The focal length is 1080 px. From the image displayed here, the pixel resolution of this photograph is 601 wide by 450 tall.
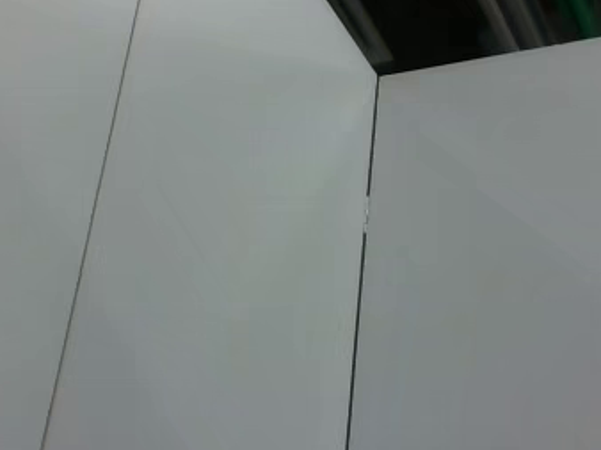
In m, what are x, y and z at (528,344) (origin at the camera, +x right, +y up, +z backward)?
(0.214, -0.113, -1.032)

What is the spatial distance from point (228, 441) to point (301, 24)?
476mm

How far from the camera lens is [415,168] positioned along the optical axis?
3.969 ft

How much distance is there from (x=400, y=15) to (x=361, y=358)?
2.986 metres

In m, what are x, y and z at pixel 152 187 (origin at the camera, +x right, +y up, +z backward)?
(-0.110, 0.028, -0.800)

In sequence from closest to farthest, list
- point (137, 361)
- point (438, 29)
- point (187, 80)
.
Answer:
point (137, 361) → point (187, 80) → point (438, 29)

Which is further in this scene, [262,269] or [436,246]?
[436,246]

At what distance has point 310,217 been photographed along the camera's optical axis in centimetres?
105.6

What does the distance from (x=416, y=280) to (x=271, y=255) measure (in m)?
0.220

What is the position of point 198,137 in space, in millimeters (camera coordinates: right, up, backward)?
(-83, 71, -877)

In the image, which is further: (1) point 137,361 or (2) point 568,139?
(2) point 568,139

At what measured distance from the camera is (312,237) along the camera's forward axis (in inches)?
41.43

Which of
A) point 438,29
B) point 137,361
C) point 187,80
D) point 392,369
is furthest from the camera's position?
point 438,29

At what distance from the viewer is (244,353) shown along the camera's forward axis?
88.5cm

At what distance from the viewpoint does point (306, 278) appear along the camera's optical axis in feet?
3.354

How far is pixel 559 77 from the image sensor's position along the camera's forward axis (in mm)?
1186

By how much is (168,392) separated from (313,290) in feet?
0.957

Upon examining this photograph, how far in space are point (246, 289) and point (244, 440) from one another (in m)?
0.129

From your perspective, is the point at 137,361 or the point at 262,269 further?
the point at 262,269

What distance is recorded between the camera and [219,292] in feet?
2.839

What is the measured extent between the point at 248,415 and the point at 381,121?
50.2 cm

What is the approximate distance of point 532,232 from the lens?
3.598ft

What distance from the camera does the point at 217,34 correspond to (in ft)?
3.097
